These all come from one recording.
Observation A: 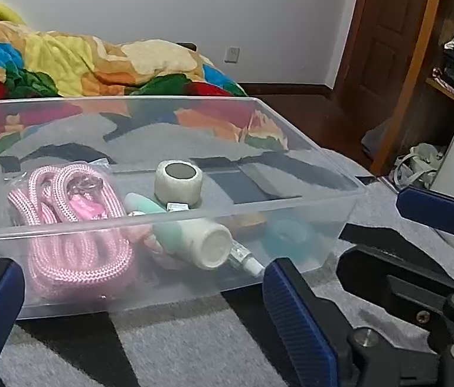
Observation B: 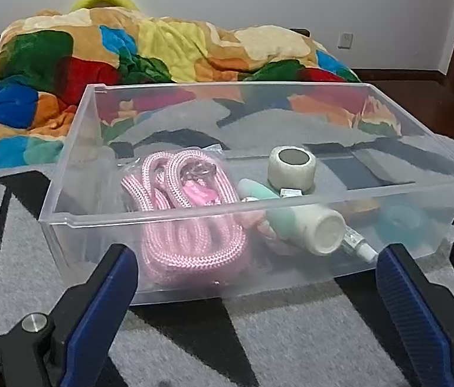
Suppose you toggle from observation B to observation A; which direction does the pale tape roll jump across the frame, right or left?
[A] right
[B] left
B

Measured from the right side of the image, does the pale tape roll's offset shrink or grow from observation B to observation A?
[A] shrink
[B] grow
B

